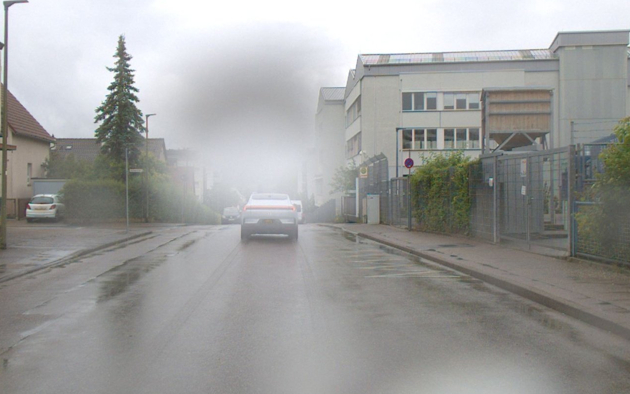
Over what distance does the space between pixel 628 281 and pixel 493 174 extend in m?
9.40

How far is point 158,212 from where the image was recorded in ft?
162

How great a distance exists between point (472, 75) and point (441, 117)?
180 inches

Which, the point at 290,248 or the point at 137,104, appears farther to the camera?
the point at 137,104

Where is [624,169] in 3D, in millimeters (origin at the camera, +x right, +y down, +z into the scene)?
(5166, -443, 13344)

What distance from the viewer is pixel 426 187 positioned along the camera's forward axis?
3071 cm

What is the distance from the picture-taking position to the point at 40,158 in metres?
54.9

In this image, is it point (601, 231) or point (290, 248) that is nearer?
point (601, 231)

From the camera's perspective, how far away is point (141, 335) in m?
8.49

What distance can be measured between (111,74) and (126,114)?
8.89 feet

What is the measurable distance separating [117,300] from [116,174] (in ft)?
122

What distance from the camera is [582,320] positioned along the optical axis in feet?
31.6

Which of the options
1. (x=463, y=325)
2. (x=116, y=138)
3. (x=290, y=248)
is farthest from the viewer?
(x=116, y=138)

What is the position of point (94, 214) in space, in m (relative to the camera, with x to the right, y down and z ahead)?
(-12.52, 0.95, 45.21)

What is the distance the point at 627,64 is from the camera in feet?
228

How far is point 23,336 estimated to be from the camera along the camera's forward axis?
866 centimetres

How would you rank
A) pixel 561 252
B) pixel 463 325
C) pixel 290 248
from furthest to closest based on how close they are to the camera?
pixel 290 248
pixel 561 252
pixel 463 325

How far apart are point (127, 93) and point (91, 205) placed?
8.63m

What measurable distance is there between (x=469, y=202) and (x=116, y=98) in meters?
31.9

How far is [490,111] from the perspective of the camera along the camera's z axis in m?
29.2

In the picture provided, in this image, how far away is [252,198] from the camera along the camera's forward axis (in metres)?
27.2

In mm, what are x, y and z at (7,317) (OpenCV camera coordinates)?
(-3795, 1411, 9830)
